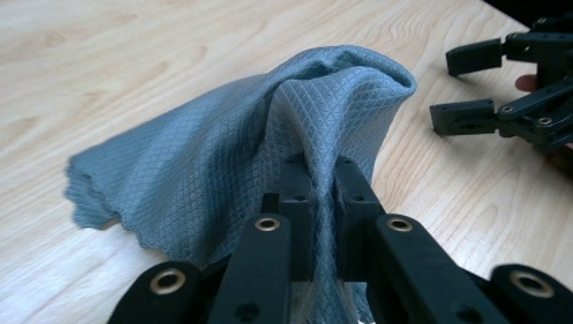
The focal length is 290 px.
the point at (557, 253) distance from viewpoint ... 0.187 meters
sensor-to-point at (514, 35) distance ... 0.214 meters
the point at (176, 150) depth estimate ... 0.157 meters
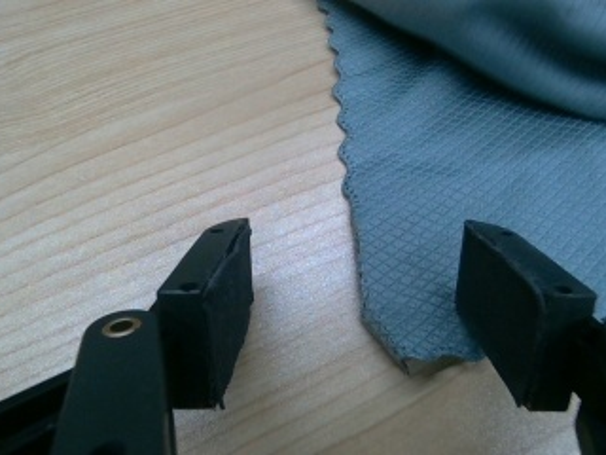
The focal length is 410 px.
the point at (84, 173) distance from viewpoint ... 0.131 meters
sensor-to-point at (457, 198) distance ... 0.124 meters
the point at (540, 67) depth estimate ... 0.140 meters
